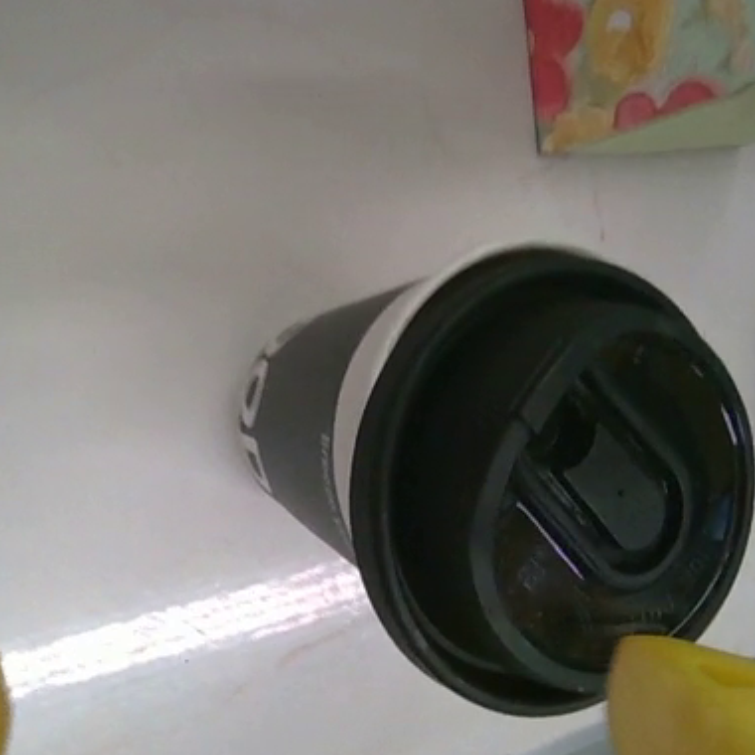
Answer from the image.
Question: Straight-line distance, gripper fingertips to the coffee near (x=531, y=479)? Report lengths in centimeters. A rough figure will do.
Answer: Approx. 6 centimeters

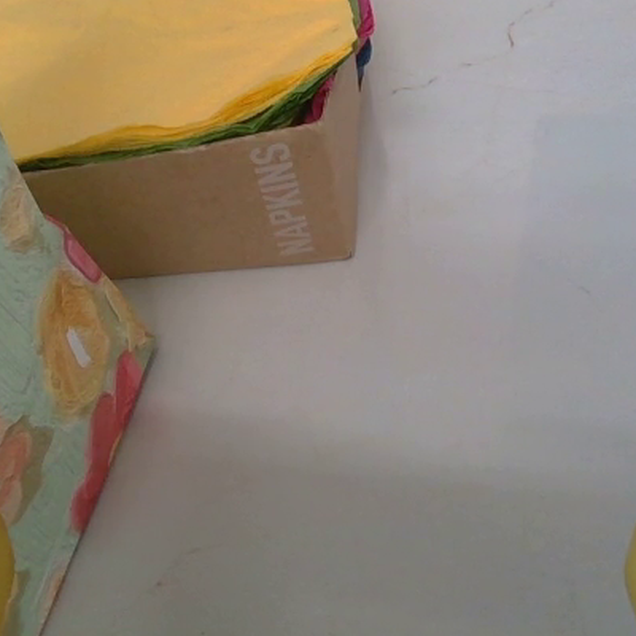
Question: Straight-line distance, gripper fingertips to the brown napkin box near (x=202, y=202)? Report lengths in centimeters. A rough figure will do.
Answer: Approx. 14 centimeters

